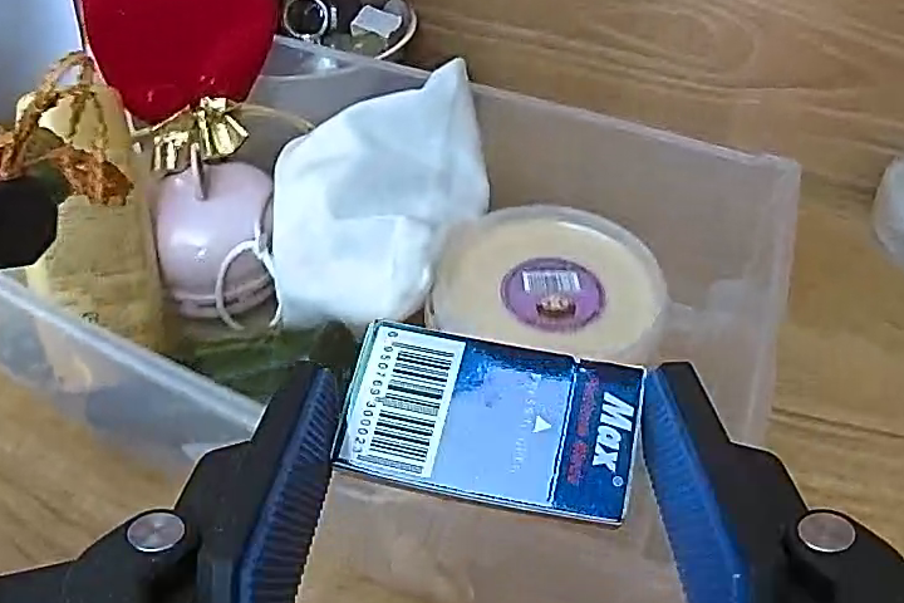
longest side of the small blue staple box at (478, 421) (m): 0.046
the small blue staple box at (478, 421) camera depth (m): 0.117
